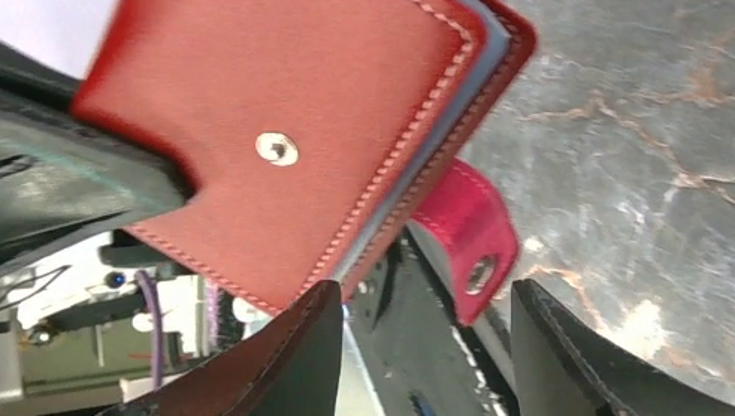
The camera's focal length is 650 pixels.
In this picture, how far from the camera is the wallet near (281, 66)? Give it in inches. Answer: Estimated at 5.4in.
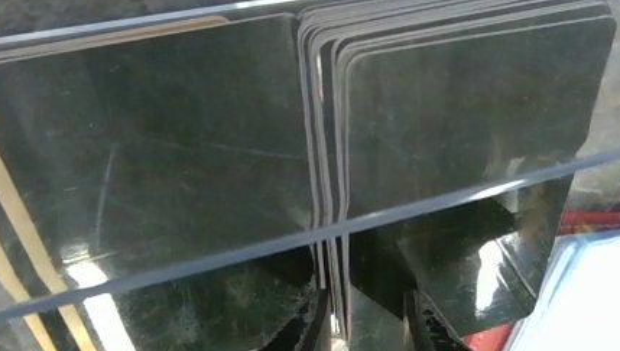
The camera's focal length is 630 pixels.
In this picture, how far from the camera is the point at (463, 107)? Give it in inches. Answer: Estimated at 4.2in.
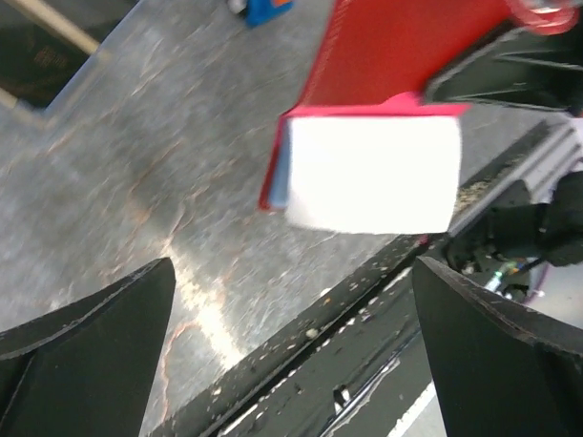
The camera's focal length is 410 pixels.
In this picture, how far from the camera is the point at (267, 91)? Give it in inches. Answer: Estimated at 14.5in.
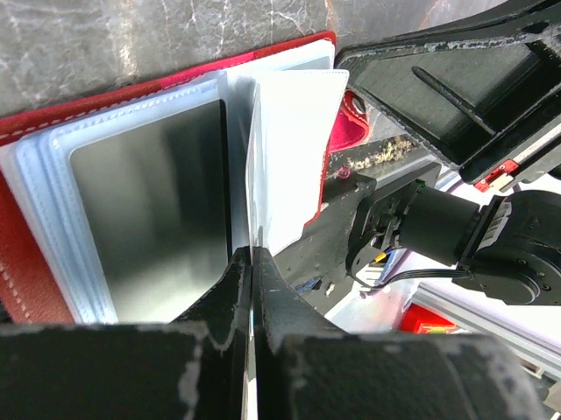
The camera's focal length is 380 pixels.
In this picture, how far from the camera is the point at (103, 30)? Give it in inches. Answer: Estimated at 3.7in.
